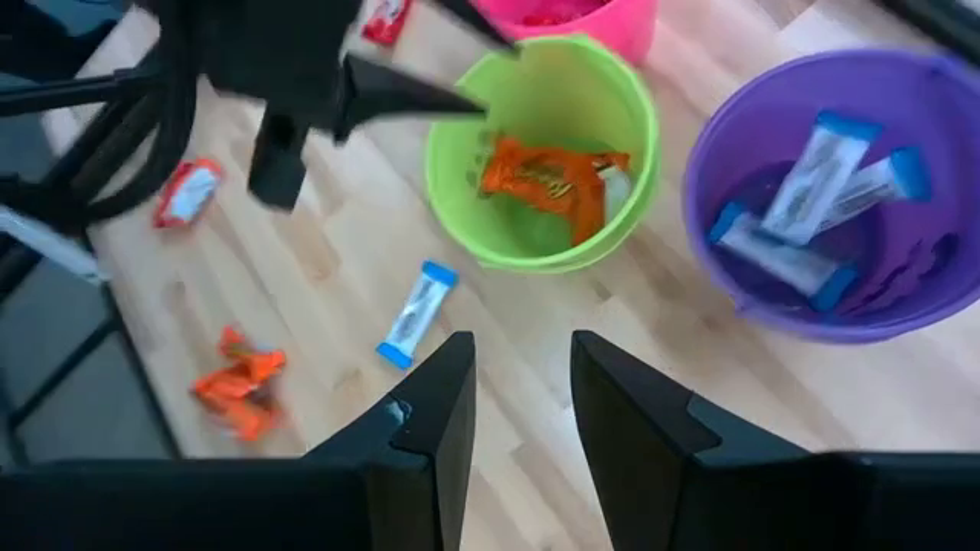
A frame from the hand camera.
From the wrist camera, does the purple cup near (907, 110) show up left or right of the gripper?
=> right
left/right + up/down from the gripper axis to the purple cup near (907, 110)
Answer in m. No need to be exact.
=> right: 0.22 m and up: 0.04 m
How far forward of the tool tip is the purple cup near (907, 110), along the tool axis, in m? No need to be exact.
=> 0.18 m
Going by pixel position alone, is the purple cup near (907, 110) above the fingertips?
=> yes
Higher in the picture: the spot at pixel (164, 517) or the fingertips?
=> the fingertips
